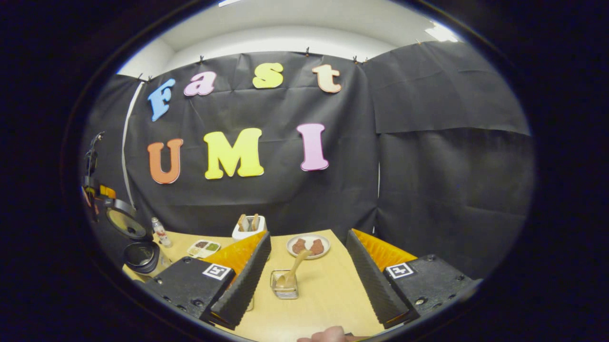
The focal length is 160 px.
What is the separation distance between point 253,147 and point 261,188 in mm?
277

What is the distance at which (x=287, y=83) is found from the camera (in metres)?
0.847

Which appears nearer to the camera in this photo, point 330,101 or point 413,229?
point 413,229

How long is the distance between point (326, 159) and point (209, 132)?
74.5 centimetres

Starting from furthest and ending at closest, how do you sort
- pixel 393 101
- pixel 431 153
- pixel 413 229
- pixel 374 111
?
pixel 374 111, pixel 393 101, pixel 413 229, pixel 431 153

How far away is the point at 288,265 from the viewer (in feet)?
1.676

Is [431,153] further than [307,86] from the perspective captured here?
No

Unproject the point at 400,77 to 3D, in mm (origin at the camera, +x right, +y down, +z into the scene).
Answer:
(651, -757, 682)

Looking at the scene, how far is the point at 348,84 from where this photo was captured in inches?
36.00

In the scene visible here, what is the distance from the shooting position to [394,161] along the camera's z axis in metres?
0.868

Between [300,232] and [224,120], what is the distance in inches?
36.15

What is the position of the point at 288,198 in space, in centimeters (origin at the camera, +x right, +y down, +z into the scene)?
(-10.1, 15.5, 86.9)

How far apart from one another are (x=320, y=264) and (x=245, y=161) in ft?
2.317

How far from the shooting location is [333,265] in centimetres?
50.0

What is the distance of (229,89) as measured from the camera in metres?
0.745

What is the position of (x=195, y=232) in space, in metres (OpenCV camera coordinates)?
(-0.706, 0.425, 0.720)

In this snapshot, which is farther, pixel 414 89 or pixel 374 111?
pixel 374 111

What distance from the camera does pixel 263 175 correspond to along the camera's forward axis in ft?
2.763

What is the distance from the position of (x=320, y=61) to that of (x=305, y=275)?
4.940ft

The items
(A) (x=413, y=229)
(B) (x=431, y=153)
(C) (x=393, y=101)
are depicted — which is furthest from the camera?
(C) (x=393, y=101)

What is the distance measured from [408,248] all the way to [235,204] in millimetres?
1122

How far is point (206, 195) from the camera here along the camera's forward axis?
75.2 centimetres

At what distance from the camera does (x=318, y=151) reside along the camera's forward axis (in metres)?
0.895
